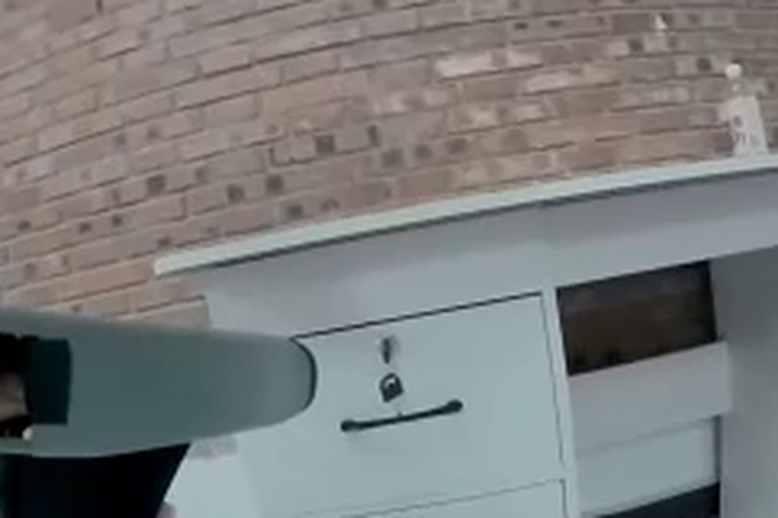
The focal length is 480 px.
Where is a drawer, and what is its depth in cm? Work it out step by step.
Pixel: (435, 403)
Edge pixels: (243, 438), (551, 388)
Apparent size = √((551 - 243)² + (438 - 388)²) = 312 px
True size ≈ 30.4 cm
Distance from the camera = focal length · true size / apparent size = 480 · 30.4 / 312 = 46.8 cm
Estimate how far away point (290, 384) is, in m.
0.14
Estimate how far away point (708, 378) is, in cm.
85.0
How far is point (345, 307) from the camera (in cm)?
44.9
